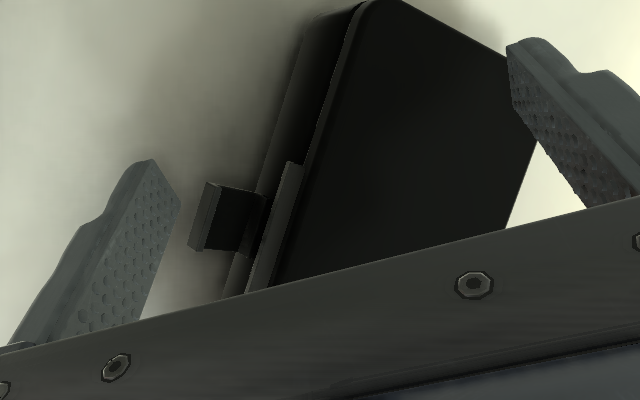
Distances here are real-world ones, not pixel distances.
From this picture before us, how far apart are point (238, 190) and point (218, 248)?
0.075 feet

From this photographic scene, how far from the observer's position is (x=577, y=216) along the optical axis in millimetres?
64

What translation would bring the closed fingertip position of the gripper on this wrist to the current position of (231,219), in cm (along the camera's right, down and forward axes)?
(-3.5, 2.8, 2.9)

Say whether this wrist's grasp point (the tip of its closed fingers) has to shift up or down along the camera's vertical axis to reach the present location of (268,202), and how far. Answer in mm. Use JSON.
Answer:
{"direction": "down", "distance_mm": 22}

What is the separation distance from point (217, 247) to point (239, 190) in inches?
0.89

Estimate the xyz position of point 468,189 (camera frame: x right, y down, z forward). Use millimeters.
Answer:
(58, -4, 192)

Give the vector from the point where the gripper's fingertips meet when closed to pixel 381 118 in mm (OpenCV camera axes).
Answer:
(19, -7, 15)

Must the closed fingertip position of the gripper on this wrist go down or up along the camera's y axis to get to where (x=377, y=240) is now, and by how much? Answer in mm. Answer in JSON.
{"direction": "down", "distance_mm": 36}

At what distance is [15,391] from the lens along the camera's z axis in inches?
2.89

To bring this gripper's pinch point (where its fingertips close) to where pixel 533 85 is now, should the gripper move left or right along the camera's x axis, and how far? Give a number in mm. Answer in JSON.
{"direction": "right", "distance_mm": 50}

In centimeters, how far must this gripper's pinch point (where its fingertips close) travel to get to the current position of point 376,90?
2.6

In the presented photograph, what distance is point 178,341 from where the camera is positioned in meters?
0.070

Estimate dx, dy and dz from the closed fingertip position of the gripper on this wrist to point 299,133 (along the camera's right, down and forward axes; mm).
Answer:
(-10, -3, 26)

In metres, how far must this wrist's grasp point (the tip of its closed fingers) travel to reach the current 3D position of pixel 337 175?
0.018

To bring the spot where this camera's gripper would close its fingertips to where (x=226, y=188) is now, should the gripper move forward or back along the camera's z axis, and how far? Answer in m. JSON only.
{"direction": "forward", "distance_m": 0.023}

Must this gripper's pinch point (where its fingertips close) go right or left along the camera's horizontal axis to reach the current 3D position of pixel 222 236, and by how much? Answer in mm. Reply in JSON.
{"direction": "left", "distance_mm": 38}

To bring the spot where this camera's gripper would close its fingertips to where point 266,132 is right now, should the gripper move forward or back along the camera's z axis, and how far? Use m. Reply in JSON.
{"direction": "forward", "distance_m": 0.054}

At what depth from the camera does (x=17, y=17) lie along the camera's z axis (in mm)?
165

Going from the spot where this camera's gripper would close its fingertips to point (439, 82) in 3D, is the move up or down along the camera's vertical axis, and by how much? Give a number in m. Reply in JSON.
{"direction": "up", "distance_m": 0.021}

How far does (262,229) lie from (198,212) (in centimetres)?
2.5
